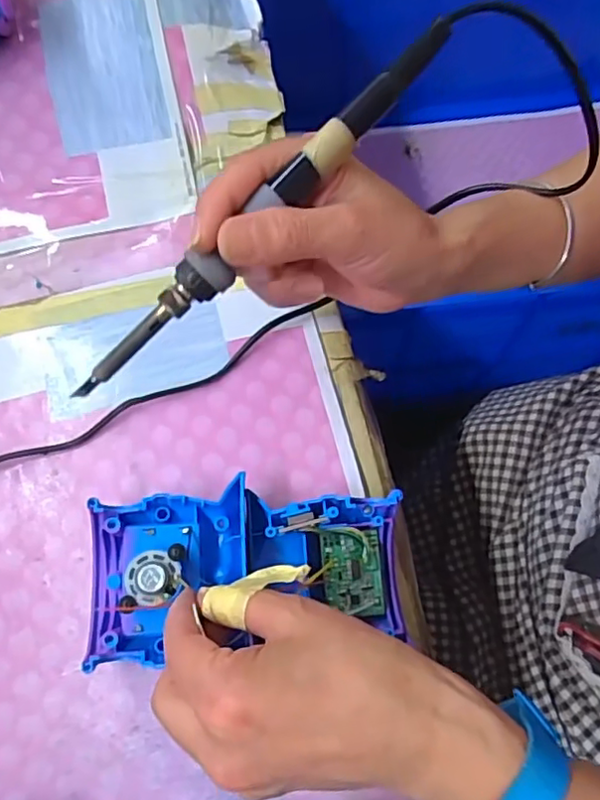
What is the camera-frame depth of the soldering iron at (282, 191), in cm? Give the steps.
Opposite edges: (72, 393), (438, 53)
Physical size across the line of sight ≈ 20.6 cm
Size in the image = √((438 - 72)² + (393 - 53)²) = 500 px
Focal length ≈ 610 px
Depth = focal length · physical size / size in the image = 610 · 20.6 / 500 = 25.1 cm
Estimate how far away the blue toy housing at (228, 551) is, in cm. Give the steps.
Opposite edges: (93, 583), (393, 547)
Physical size across the line of sight ≈ 15.3 cm
Size in the image = √((393 - 93)² + (583 - 547)²) = 302 px
Depth = focal length · physical size / size in the image = 610 · 15.3 / 302 = 30.9 cm
